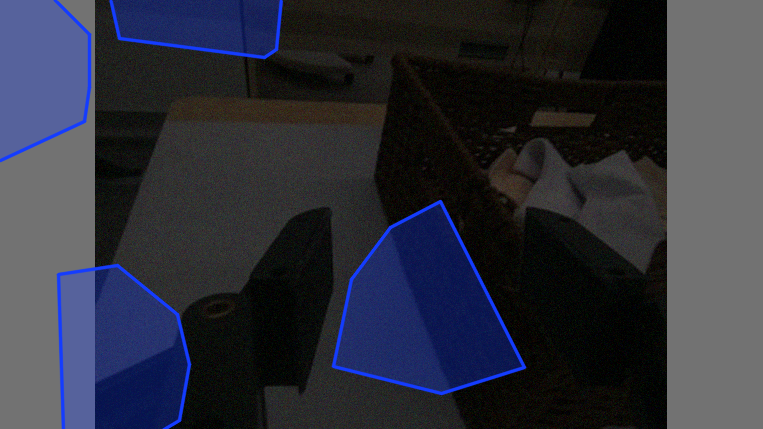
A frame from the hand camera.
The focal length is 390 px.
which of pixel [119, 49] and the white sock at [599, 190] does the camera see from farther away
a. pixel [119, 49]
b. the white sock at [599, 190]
a.
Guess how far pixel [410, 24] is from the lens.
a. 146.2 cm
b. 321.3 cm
a.
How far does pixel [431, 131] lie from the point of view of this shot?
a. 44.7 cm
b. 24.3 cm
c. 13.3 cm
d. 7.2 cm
b.
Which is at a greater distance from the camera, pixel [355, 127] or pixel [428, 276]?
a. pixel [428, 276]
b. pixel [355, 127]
b.
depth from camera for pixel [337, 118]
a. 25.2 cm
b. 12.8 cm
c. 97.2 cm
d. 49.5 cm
d.
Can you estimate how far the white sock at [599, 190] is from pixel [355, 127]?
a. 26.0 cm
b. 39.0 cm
a.
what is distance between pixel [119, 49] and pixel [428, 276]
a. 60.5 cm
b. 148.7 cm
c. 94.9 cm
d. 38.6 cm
b.
